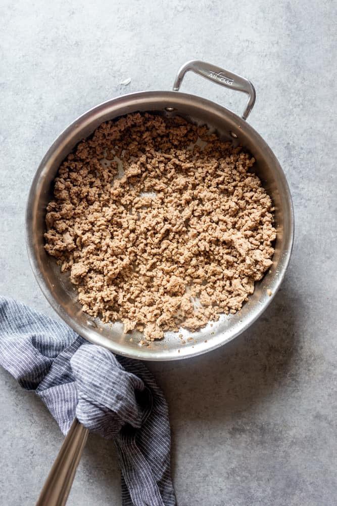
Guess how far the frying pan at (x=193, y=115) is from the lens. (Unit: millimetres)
roughly 705 millimetres

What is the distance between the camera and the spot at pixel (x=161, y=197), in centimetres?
roughly 71.4 centimetres

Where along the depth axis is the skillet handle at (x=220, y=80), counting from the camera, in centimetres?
roughly 65.8 centimetres

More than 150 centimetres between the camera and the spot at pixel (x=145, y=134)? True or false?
false

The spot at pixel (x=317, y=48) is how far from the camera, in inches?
roughly 29.5 inches

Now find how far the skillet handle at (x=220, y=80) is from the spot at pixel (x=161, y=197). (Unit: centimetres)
roughly 15.3 centimetres

